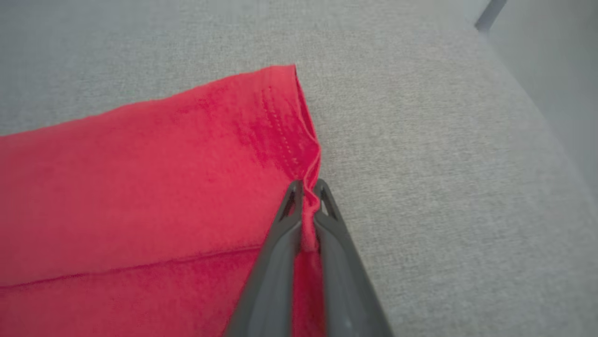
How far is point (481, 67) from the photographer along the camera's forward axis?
0.191m

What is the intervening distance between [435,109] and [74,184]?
22.8 centimetres

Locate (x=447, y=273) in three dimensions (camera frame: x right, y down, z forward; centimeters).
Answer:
(7.6, 5.4, 11.6)

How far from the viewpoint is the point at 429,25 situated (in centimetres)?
21.2

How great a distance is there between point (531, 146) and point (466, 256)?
0.103 meters

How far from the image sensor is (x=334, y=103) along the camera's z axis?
0.158 m

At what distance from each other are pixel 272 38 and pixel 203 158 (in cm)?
11.7

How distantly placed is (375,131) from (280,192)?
0.075 meters

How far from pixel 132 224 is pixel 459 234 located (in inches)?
6.80

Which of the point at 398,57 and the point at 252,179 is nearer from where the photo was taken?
the point at 252,179

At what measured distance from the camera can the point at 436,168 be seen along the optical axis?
0.141 m

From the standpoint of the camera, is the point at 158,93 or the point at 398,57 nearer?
the point at 158,93

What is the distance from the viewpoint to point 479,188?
137mm

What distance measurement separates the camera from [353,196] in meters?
0.130

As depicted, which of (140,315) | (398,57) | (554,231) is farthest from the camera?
(398,57)

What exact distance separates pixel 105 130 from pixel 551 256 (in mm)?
268

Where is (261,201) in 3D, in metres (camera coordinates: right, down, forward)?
(-0.020, 0.018, 0.123)

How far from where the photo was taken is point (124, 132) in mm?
133

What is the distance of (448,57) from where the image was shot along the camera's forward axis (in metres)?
0.192

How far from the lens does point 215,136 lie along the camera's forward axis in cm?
13.6

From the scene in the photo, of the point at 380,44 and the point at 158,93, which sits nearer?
the point at 158,93

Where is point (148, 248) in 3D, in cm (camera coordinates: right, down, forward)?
(-7.4, 4.0, 11.1)

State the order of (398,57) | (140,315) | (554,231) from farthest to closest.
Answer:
(398,57) > (554,231) > (140,315)
